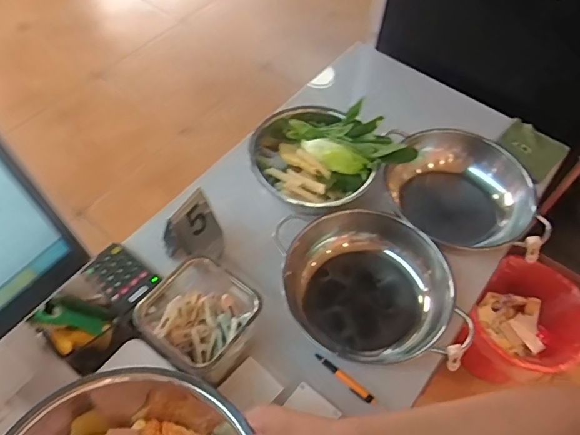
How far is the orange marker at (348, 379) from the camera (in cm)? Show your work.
Edge pixels: (315, 355), (375, 403)
Actual size parallel to the image plane ≈ 13.3 cm
Size in the image = √((375 − 315)² + (403 − 355)²) = 77 px
Focal length ≈ 490 px
Depth = focal length × actual size / size in the image = 490 × 13.3 / 77 = 84.6 cm
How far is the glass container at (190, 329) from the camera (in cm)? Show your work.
Edge pixels: (154, 287), (244, 352)
Actual size parallel to the image plane ≈ 18.2 cm
Size in the image = √((244 − 154)² + (352 − 287)²) = 111 px
Depth = focal length × actual size / size in the image = 490 × 18.2 / 111 = 80.3 cm
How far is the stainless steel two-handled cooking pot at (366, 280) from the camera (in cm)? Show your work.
Edge pixels: (283, 289), (455, 289)
Actual size parallel to the image plane ≈ 31.3 cm
Size in the image = 455 − 283 = 172 px
Depth = focal length × actual size / size in the image = 490 × 31.3 / 172 = 89.2 cm
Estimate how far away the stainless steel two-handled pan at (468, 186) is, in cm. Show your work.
Edge pixels: (387, 190), (536, 190)
Actual size parallel to the image plane ≈ 31.1 cm
Size in the image = 536 − 387 = 149 px
Depth = focal length × actual size / size in the image = 490 × 31.1 / 149 = 102.3 cm
